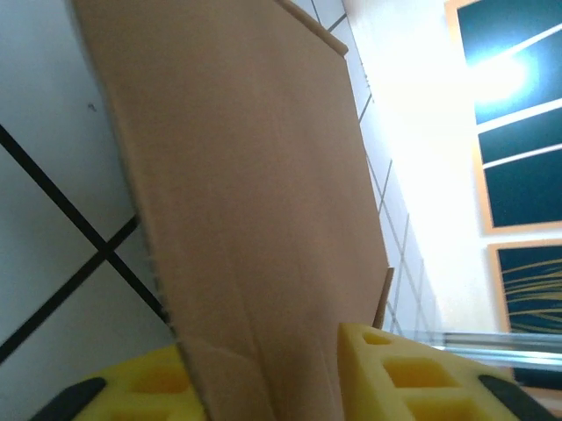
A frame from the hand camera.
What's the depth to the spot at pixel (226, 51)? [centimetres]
roughly 10.6cm
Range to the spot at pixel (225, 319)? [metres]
roughly 0.083m
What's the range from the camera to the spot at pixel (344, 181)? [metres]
roughly 0.183m
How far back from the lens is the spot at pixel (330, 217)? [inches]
roughly 6.3in
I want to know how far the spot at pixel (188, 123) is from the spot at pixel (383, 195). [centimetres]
roughly 38.2cm
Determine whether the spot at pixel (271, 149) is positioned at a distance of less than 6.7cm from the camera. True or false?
false
